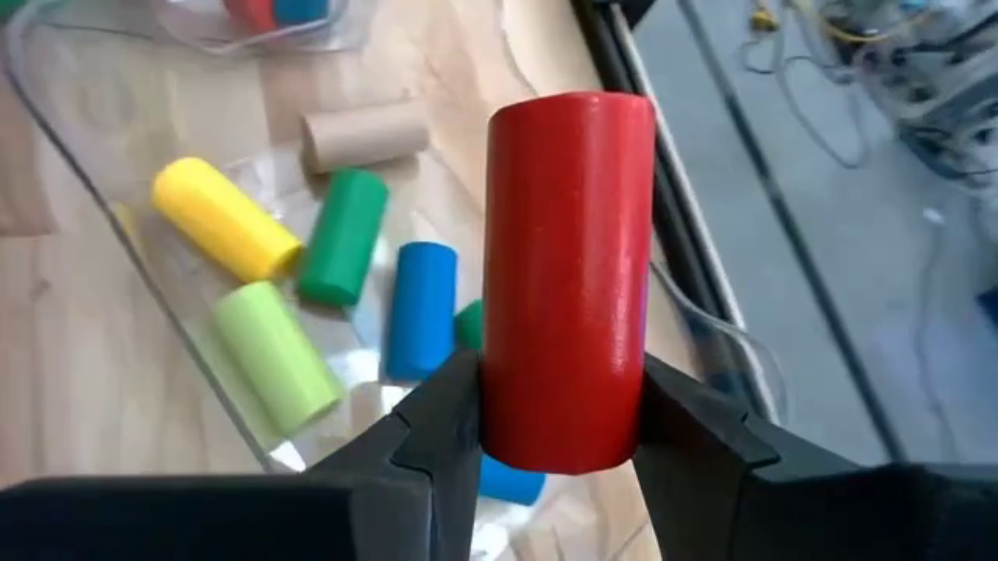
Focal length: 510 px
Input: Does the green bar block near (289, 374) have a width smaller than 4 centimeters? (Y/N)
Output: Y
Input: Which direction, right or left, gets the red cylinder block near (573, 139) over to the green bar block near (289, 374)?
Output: left
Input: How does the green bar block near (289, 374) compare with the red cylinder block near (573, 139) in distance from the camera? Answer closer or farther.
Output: farther
